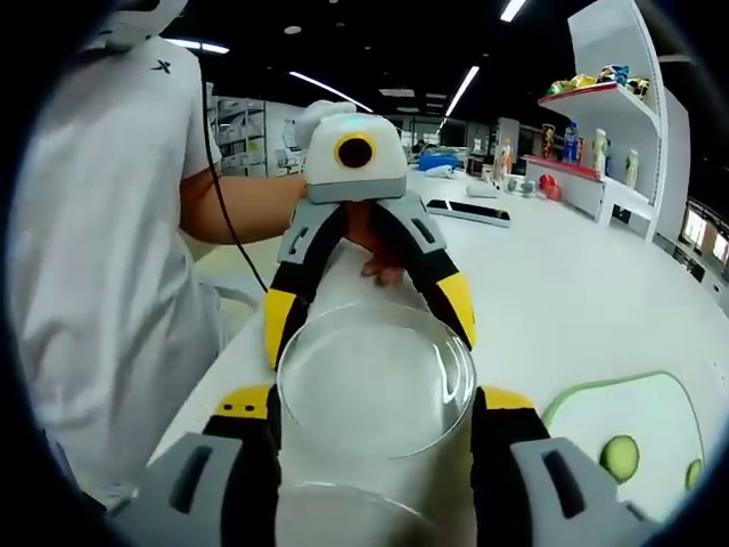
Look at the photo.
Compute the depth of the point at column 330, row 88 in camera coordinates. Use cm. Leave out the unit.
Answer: 434.3
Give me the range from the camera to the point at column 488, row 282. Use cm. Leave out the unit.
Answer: 21.8
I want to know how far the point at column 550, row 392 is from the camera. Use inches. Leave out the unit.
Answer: 4.2
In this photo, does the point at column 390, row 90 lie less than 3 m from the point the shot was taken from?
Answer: No.
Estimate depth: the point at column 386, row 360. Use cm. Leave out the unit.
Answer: 14.1
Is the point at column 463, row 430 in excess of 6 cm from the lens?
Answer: Yes.
